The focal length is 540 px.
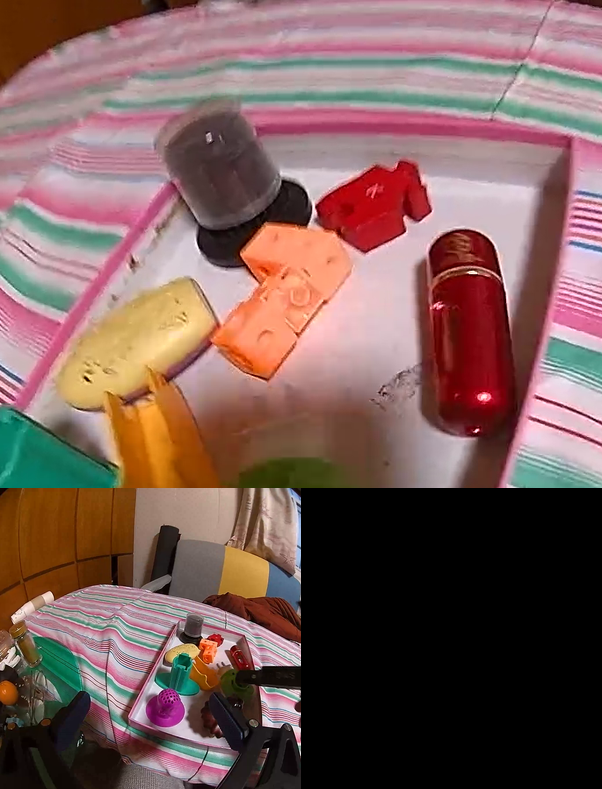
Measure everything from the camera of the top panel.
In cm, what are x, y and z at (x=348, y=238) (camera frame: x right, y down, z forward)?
(2.0, -0.3, 22.7)

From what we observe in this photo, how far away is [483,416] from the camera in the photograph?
144 millimetres

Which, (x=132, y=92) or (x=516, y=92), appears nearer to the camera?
(x=516, y=92)

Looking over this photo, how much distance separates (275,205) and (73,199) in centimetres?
19.7

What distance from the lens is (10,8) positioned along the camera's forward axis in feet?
2.761

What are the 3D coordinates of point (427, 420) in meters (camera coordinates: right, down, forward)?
(0.042, 0.057, 0.167)

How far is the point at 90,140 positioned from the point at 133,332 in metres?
0.269

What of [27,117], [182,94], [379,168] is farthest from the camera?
[27,117]

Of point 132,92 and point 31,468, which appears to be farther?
point 132,92

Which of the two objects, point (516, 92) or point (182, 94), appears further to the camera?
point (182, 94)

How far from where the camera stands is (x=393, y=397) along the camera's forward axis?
0.177 metres

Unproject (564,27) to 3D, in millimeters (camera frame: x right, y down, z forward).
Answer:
(174, -161, 320)

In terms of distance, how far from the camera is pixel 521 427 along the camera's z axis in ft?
0.461

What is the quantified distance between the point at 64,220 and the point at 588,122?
0.330 metres

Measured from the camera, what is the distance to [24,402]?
206mm

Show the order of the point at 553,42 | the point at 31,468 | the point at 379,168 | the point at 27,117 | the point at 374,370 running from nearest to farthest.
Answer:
1. the point at 31,468
2. the point at 374,370
3. the point at 379,168
4. the point at 553,42
5. the point at 27,117

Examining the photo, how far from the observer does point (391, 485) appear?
15.5cm

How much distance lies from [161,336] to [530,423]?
138mm

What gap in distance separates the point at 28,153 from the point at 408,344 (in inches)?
17.14

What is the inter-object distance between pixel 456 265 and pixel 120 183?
25.4cm

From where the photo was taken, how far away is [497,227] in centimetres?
21.6

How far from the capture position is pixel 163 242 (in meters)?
0.269

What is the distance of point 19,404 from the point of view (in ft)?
0.667
